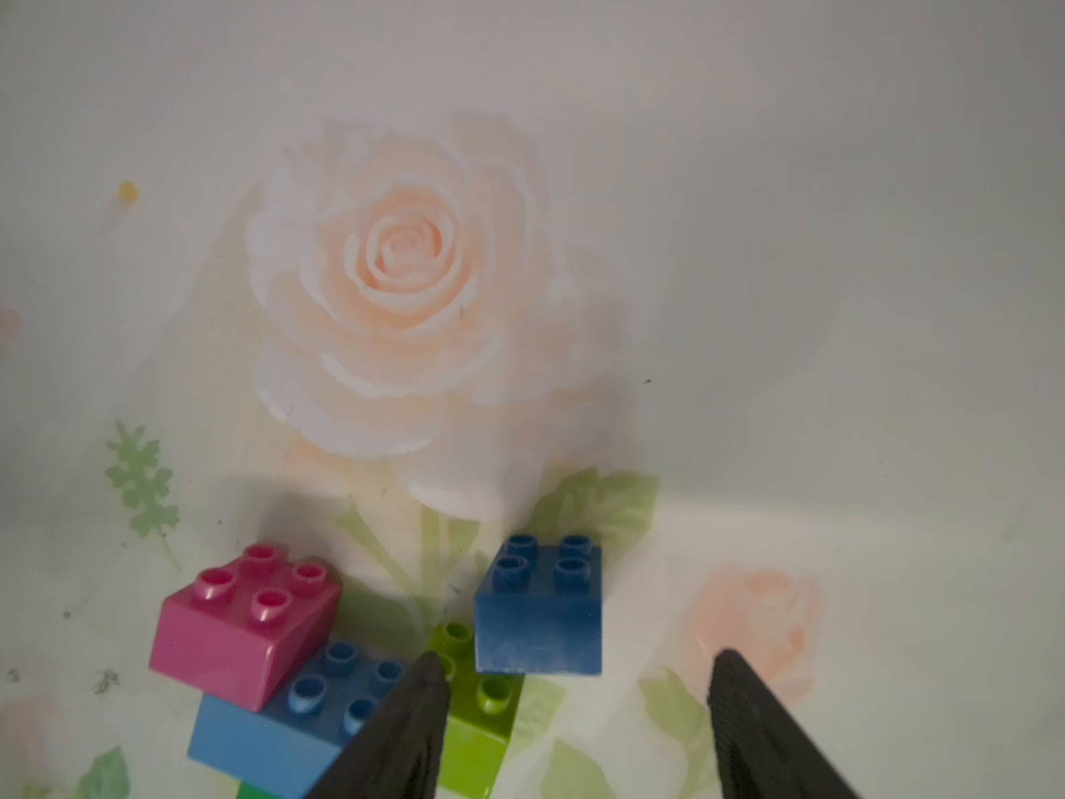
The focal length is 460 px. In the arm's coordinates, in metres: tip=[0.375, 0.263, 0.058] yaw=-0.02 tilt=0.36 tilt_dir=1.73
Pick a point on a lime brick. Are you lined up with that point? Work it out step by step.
Lime brick: at (480, 717)
Going straight down, the gripper lands at: (586, 614)
Offset right in the picture ≈ -0.030 m
Offset up in the picture ≈ -0.036 m
Picture right, in the arm's axes = (cos(yaw), sin(yaw)) = (cos(-0.02), sin(-0.02)) = (1.000, -0.020)
Picture up, in the arm's axes = (-sin(yaw), cos(yaw)) = (0.020, 1.000)
Move = offset right × picture right + offset up × picture up = -0.030 × (1.000, -0.020) + (-0.036) × (0.020, 1.000) = (-0.031, -0.035) m
New position = tip + move = (0.375, 0.263) + (-0.031, -0.035) = (0.344, 0.228) m
Distance to move = √((-0.031)² + (-0.035)²) = 0.047 m
Lined up (within 0.02 m)? 0.047 ≥ 0.02, so no
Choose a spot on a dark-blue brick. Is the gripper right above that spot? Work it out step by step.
Dark-blue brick: at (536, 617)
Going straight down, the gripper lands at: (586, 614)
Offset right in the picture ≈ -0.012 m
Offset up in the picture ≈ -0.001 m
Picture right, in the arm's axes = (cos(yaw), sin(yaw)) = (cos(-0.02), sin(-0.02)) = (1.000, -0.020)
Picture up, in the arm's axes = (-sin(yaw), cos(yaw)) = (0.020, 1.000)
Move = offset right × picture right + offset up × picture up = -0.012 × (1.000, -0.020) + (-0.001) × (0.020, 1.000) = (-0.012, -0.001) m
New position = tip + move = (0.375, 0.263) + (-0.012, -0.001) = (0.363, 0.262) m
Distance to move = √((-0.012)² + (-0.001)²) = 0.012 m
Lined up (within 0.02 m)? 0.012 < 0.02, so yes
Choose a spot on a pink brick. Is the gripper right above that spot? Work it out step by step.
Pink brick: at (243, 627)
Going straight down, the gripper lands at: (586, 614)
Offset right in the picture ≈ -0.098 m
Offset up in the picture ≈ -0.013 m
Picture right, in the arm's axes = (cos(yaw), sin(yaw)) = (cos(-0.02), sin(-0.02)) = (1.000, -0.020)
Picture up, in the arm's axes = (-sin(yaw), cos(yaw)) = (0.020, 1.000)
Move = offset right × picture right + offset up × picture up = -0.098 × (1.000, -0.020) + (-0.013) × (0.020, 1.000) = (-0.098, -0.011) m
New position = tip + move = (0.375, 0.263) + (-0.098, -0.011) = (0.277, 0.252) m
Distance to move = √((-0.098)² + (-0.011)²) = 0.099 m
Lined up (within 0.02 m)? 0.099 ≥ 0.02, so no
